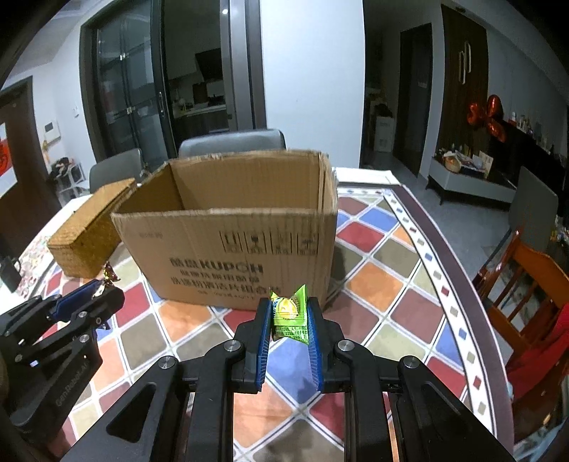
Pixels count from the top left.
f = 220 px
I'd like to know which is nearer the camera: the spot at (200, 102) or the spot at (251, 155). Use a full sentence. For the spot at (200, 102) versus the spot at (251, 155), closer to the camera is the spot at (251, 155).
Estimate the true distance between the spot at (467, 332) and the spot at (371, 134). No need to be exact. Use a full sentence. The spot at (467, 332) and the spot at (371, 134) are 3487 mm apart.
How far is the spot at (467, 332) from me, looking through this camera? No need to be exact. Use a full sentence. The spot at (467, 332) appears at a camera distance of 206 mm.
Depth reading at the spot at (386, 369)? No need to be exact. Use a full sentence. Relative to the camera, the spot at (386, 369) sits at a depth of 62 mm.
Distance of the spot at (408, 155) from the lens? No need to be exact. Use a full sentence. Relative to the camera, the spot at (408, 155) sits at a depth of 2541 mm.
